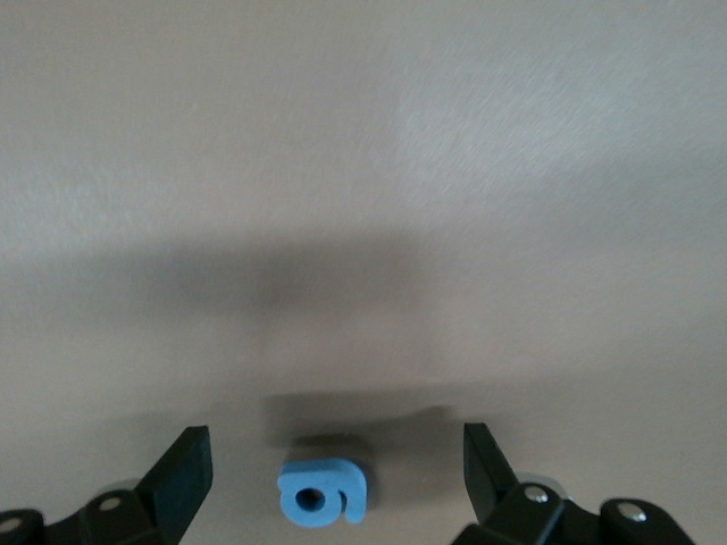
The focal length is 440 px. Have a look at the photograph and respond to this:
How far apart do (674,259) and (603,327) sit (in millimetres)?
34

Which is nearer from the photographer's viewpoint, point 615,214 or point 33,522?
point 33,522

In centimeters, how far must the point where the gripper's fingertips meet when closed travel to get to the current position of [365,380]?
2.2

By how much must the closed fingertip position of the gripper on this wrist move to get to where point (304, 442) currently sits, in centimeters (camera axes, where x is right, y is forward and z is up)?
(-1.3, 0.5, -0.5)

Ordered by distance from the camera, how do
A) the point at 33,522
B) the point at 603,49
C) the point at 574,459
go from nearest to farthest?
the point at 33,522
the point at 603,49
the point at 574,459

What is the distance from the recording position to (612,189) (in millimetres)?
151

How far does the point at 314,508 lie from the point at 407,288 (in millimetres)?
90

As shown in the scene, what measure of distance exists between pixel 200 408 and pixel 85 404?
0.05 metres

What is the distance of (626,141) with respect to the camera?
0.486 feet

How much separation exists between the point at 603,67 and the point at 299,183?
0.11 metres

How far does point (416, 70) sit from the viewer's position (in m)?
0.15

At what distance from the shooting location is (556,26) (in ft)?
0.47

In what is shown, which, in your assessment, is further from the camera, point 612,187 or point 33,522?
point 612,187

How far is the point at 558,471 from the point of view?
0.17 m

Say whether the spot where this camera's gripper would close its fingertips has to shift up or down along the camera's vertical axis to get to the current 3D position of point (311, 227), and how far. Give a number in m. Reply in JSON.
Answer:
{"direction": "up", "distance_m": 0.076}

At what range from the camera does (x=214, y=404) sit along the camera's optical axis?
16.9 centimetres

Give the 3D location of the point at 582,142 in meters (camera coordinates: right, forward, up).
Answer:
(0.074, 0.149, 0.045)

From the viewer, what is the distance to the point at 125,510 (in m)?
0.10

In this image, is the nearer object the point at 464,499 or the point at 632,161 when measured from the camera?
the point at 632,161

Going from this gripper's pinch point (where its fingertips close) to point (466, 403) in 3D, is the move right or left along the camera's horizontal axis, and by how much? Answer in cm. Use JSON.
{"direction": "right", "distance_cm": 4.8}

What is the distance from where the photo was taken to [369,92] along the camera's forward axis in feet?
0.49

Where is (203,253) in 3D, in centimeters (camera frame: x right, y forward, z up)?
(-5.9, 16.1, 0.8)

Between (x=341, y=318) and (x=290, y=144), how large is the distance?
64 millimetres

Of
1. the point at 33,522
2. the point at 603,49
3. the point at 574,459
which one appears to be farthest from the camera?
the point at 574,459

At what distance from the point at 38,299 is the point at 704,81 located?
0.819 ft

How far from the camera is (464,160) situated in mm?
151

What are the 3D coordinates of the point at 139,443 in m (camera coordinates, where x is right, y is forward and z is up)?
(-0.090, 0.173, -0.067)
